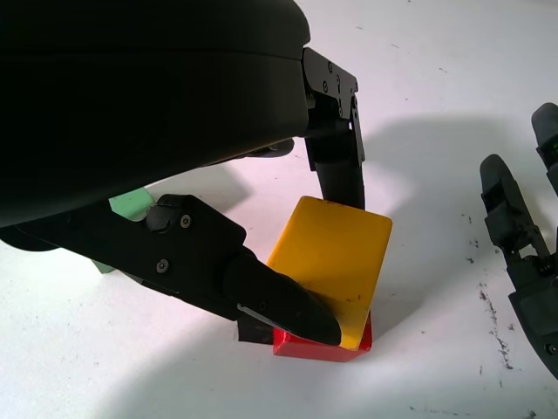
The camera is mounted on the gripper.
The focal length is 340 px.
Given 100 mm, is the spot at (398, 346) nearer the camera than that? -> no
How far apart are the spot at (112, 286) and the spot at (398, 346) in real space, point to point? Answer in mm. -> Around 199 mm, point to point.
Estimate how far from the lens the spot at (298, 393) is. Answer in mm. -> Roughly 211 mm from the viewpoint.
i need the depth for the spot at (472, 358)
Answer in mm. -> The spot at (472, 358) sits about 239 mm away.
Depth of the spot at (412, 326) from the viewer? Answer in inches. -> About 9.6 in.
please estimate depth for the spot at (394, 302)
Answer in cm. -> Looks like 25.2 cm.
